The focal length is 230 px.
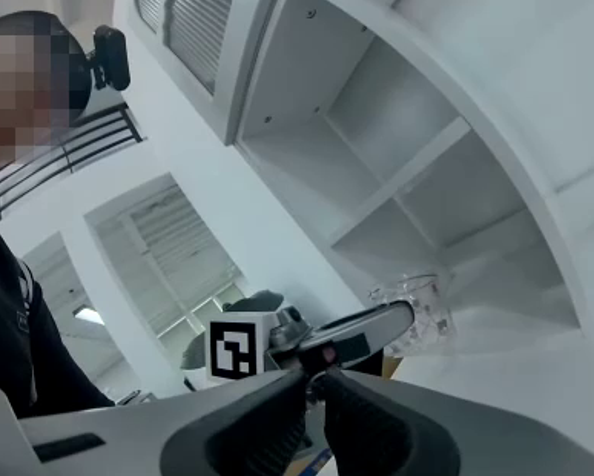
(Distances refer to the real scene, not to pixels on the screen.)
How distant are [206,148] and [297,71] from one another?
972mm

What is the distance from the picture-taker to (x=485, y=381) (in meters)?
0.190

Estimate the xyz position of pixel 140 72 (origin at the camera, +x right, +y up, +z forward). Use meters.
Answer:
(-1.178, 1.243, 1.398)

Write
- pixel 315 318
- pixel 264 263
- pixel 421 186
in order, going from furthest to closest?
pixel 264 263, pixel 315 318, pixel 421 186

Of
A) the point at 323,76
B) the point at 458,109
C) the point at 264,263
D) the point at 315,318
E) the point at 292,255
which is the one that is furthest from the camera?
the point at 264,263

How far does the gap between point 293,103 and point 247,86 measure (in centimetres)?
10.5

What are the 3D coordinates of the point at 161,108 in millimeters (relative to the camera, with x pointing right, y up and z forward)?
(-907, 874, 1369)

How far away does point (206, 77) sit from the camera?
370mm

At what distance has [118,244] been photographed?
85.76 inches

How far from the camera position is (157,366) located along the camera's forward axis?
1.245m

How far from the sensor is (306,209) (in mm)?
382

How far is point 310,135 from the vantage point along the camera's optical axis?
0.460 m

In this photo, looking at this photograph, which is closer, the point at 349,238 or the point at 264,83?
the point at 264,83

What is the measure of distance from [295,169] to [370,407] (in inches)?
15.24

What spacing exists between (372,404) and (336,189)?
0.390 m

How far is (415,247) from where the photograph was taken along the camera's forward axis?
443 mm

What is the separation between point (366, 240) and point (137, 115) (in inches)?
100.20

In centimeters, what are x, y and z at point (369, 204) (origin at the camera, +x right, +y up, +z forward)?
(8.7, 4.1, 27.4)

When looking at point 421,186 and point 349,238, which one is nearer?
point 349,238

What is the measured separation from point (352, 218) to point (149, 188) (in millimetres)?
2046

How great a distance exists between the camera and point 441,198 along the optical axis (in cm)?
42.4

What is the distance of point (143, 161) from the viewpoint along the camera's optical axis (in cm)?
180.1
